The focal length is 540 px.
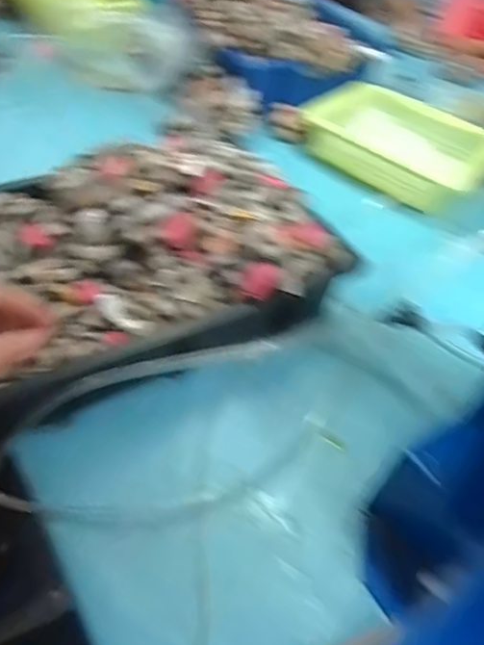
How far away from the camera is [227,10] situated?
0.984 meters

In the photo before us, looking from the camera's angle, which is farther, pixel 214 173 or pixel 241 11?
pixel 241 11

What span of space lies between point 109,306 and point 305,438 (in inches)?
9.52

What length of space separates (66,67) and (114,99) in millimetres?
118

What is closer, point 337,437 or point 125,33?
point 337,437

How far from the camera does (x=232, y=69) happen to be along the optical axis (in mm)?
947

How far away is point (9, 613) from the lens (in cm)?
95.0

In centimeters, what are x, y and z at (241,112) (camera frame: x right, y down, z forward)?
(-0.1, -38.2, 94.2)

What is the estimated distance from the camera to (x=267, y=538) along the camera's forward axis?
19.83 inches

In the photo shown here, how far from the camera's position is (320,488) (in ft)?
1.756

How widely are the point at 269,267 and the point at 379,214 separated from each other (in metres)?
0.286

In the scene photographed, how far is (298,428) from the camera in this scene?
56.7cm

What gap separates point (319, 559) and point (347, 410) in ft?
0.474

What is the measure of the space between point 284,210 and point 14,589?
0.825m

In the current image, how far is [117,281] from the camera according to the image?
2.020 ft

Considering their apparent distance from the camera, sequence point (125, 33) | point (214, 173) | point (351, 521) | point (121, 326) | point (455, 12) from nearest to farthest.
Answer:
point (351, 521)
point (121, 326)
point (214, 173)
point (125, 33)
point (455, 12)

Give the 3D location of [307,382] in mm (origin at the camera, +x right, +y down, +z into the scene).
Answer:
(68, 61, 589)

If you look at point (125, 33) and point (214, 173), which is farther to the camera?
point (125, 33)

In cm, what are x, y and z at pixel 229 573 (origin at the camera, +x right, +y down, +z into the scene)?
(-1.2, 20.8, 48.0)

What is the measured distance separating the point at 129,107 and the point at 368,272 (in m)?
0.744

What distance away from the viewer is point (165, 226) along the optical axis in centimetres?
59.8

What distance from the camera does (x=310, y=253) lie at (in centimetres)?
58.0

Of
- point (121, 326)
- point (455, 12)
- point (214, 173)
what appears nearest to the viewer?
point (121, 326)
